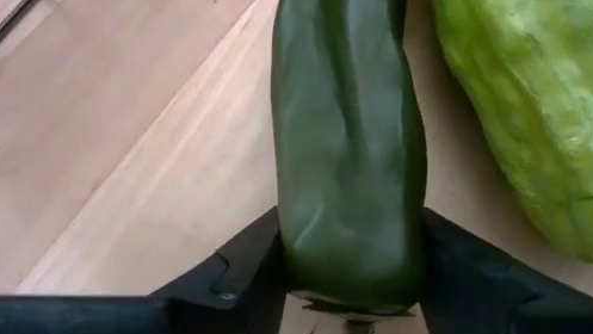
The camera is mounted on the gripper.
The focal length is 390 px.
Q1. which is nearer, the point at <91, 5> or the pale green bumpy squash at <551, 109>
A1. The pale green bumpy squash at <551, 109>.

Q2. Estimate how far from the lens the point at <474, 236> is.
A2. 8.5 centimetres or so.

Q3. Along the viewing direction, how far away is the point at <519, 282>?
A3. 6.5 centimetres, roughly.

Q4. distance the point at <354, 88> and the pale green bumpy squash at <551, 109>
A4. That's roughly 4.6 centimetres.

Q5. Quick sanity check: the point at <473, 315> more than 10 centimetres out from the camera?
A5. No

